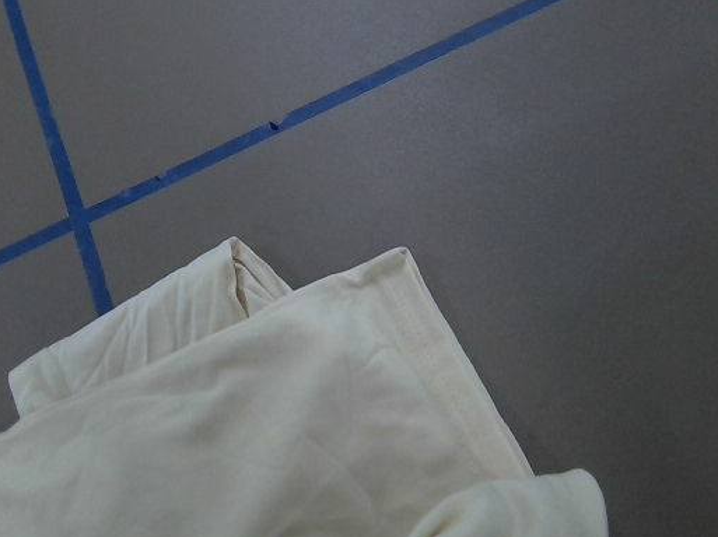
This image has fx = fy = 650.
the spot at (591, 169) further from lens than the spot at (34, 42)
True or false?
false

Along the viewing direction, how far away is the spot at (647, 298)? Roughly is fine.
Estimated at 316 mm.

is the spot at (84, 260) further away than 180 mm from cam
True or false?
true

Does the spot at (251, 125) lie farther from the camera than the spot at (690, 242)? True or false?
true

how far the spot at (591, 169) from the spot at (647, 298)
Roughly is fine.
74 mm or so.

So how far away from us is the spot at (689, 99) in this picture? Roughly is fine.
Maybe 350 mm.

